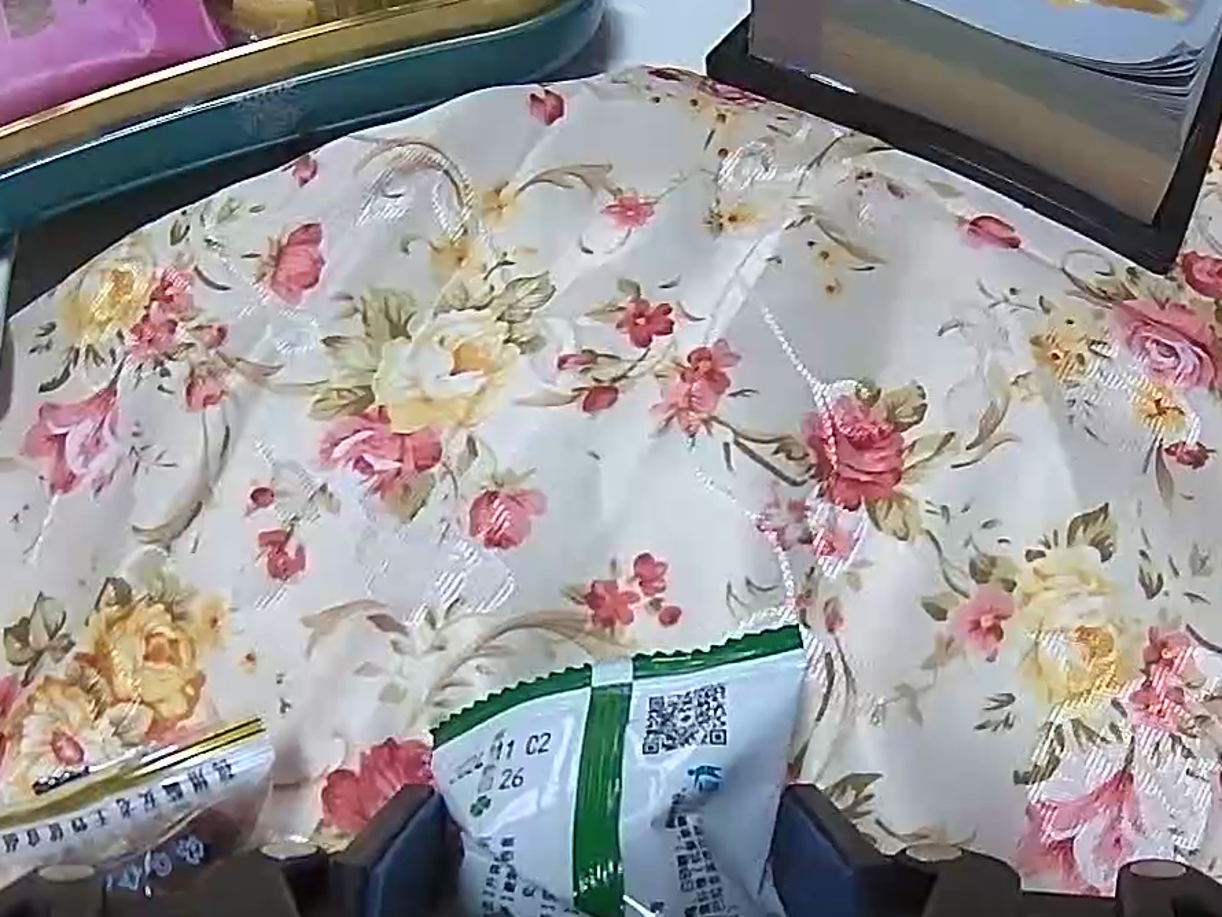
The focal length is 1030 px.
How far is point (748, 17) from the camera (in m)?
0.246
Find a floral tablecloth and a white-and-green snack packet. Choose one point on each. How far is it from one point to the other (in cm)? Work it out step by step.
Floral tablecloth: pixel (1004, 426), depth ≈ 19.5 cm
White-and-green snack packet: pixel (637, 822), depth ≈ 12.1 cm
Difference across the image ≈ 9.6 cm
Depth difference = 19.5 − 12.1 = 7.4 cm
Total distance = √(difference across the image² + depth difference²) = √(9.6² + 7.4²) = 12.1 cm
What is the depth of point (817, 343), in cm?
20.3
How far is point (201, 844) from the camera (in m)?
0.158
